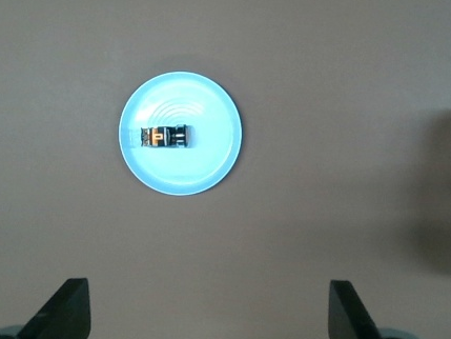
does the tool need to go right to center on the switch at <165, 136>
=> No.
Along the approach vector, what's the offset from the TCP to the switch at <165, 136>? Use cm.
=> 43.7 centimeters or so.
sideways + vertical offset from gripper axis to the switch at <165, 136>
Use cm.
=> Go 9.1 centimeters left and 4.2 centimeters up.
